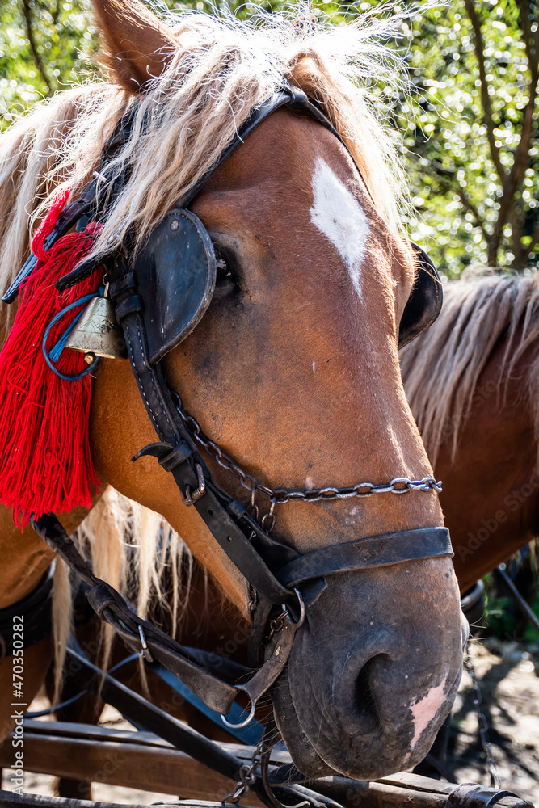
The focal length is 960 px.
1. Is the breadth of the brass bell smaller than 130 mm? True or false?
true
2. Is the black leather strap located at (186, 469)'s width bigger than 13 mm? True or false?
true
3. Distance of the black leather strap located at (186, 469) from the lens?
839 mm
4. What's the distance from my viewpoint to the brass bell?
870 mm
